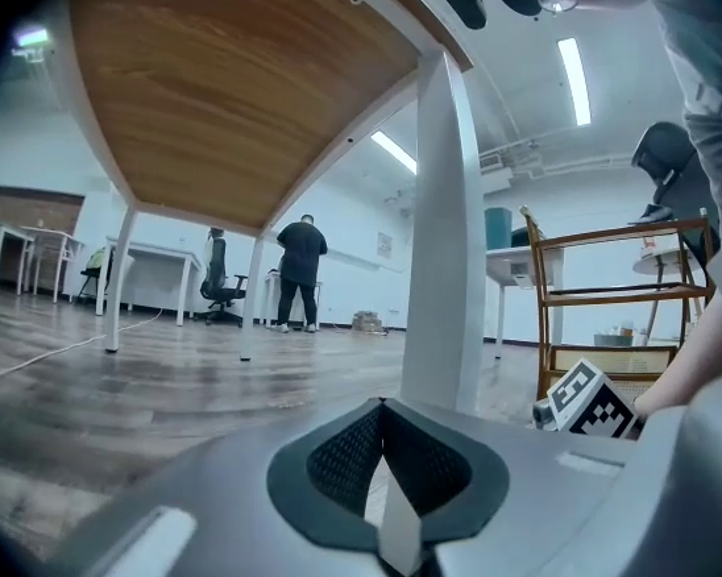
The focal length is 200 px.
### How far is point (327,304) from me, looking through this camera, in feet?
12.0

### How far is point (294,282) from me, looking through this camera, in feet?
8.1

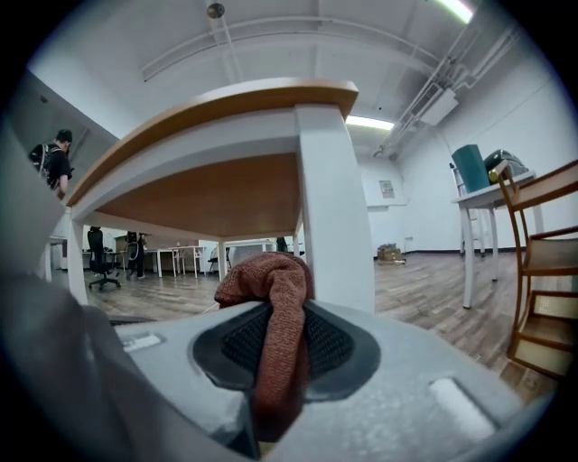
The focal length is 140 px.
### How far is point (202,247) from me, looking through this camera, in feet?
9.7

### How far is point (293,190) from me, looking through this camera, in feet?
1.1

